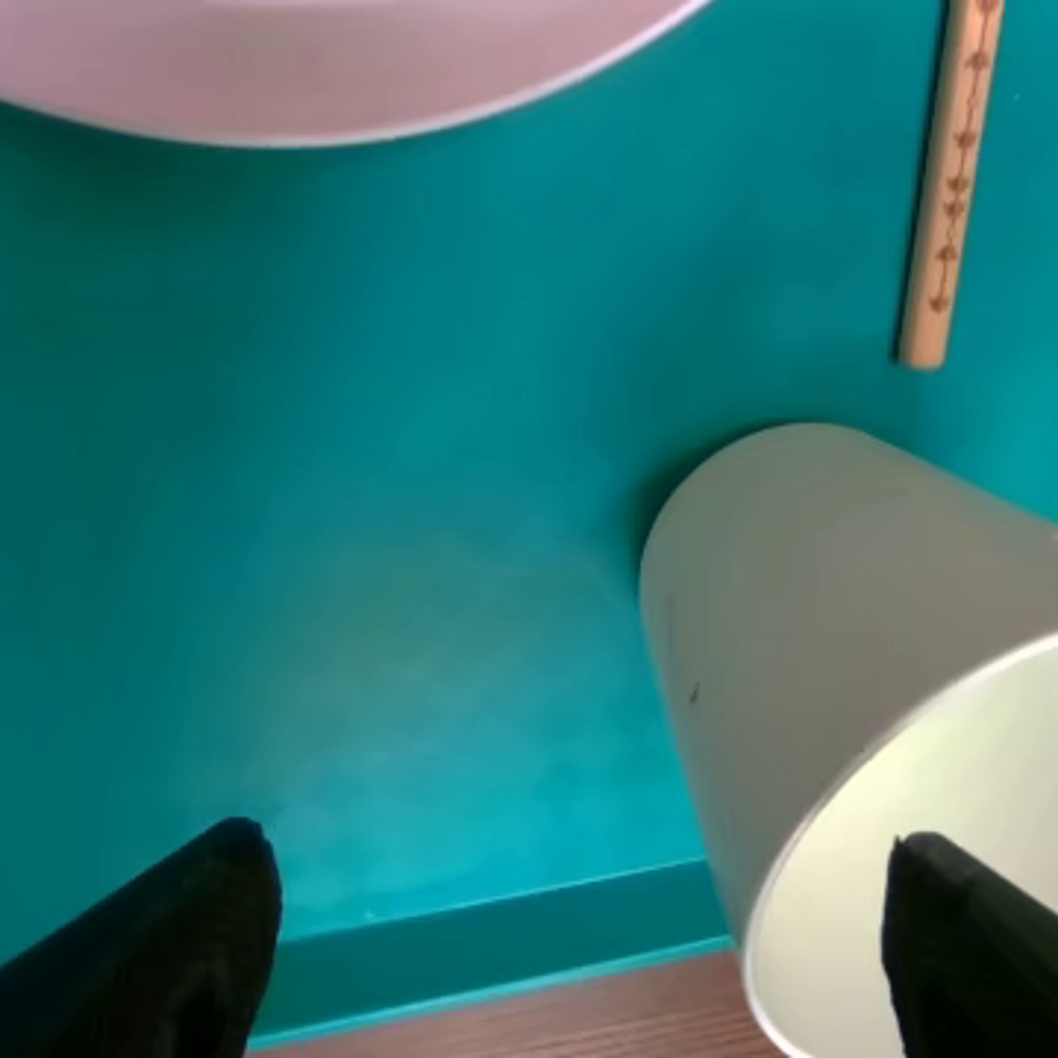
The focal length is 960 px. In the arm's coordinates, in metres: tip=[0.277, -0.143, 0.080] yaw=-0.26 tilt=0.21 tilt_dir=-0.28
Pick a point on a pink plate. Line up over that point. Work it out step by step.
Pink plate: pixel (207, 72)
Where the gripper would land: (478, 510)
Gap right in the picture ≈ -0.033 m
Gap up in the picture ≈ 0.071 m
Picture right, in the arm's axes = (cos(yaw), sin(yaw)) = (cos(-0.26), sin(-0.26)) = (0.966, -0.257)
Picture up, in the arm's axes = (-sin(yaw), cos(yaw)) = (0.257, 0.966)
Move = gap right × picture right + gap up × picture up = -0.033 × (0.966, -0.257) + 0.071 × (0.257, 0.966) = (-0.014, 0.077) m
New position = tip + move = (0.277, -0.143) + (-0.014, 0.077) = (0.263, -0.066) m
Length of the move = √((-0.014)² + 0.077²) = 0.078 m
Lined up before the move (within 0.02 m)? 0.078 ≥ 0.02, so no
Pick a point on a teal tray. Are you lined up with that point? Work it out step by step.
Teal tray: pixel (174, 445)
Where the gripper would land: (478, 510)
Gap right in the picture ≈ -0.049 m
Gap up in the picture ≈ 0.016 m
Picture right, in the arm's axes = (cos(yaw), sin(yaw)) = (cos(-0.26), sin(-0.26)) = (0.966, -0.257)
Picture up, in the arm's axes = (-sin(yaw), cos(yaw)) = (0.257, 0.966)
Move = gap right × picture right + gap up × picture up = -0.049 × (0.966, -0.257) + 0.016 × (0.257, 0.966) = (-0.043, 0.028) m
New position = tip + move = (0.277, -0.143) + (-0.043, 0.028) = (0.234, -0.115) m
Length of the move = √((-0.043)² + 0.028²) = 0.051 m
Lined up (within 0.02 m)? 0.051 ≥ 0.02, so no
